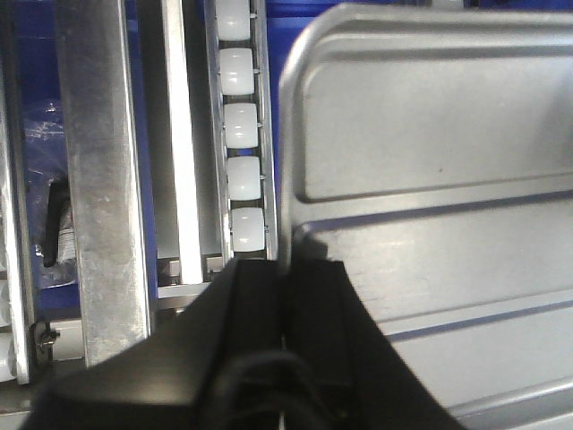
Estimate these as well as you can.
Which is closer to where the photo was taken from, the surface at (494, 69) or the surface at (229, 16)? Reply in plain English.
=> The surface at (494, 69) sits closer.
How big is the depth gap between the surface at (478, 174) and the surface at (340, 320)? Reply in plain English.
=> 5.8 cm behind.
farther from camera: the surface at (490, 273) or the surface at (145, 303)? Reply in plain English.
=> I think the surface at (145, 303).
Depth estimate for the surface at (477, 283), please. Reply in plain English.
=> Roughly 15.2 cm from the viewpoint.
